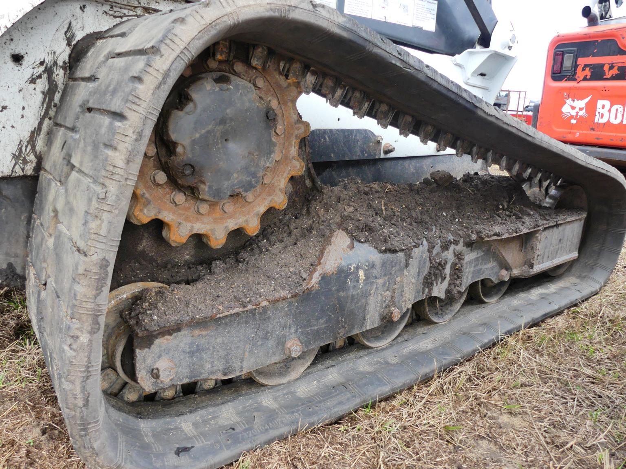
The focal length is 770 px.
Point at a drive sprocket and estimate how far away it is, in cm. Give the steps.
Pixel: (221, 147)
Edge pixels: (170, 243), (272, 53)
Span in pixels = √((272 - 170)² + (243 - 53)²) = 216 px
Actual span ≈ 45.7 cm
Depth = focal length · actual span / span in pixels = 770 · 45.7 / 216 = 162.9 cm
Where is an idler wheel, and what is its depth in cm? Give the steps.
Pixel: (120, 343)
Edge pixels: (116, 394), (125, 286)
Span in pixels = √((125 - 116)² + (394 - 286)²) = 108 px
Actual span ≈ 23.9 cm
Depth = focal length · actual span / span in pixels = 770 · 23.9 / 108 = 170.4 cm
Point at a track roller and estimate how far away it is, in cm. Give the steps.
Pixel: (284, 369)
Edge pixels: (255, 381), (316, 353)
Span in pixels = √((316 - 255)² + (381 - 353)²) = 67 px
Actual span ≈ 17.2 cm
Depth = focal length · actual span / span in pixels = 770 · 17.2 / 67 = 197.7 cm
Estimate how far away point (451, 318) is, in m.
2.363
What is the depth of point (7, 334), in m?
2.042
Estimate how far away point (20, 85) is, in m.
1.540
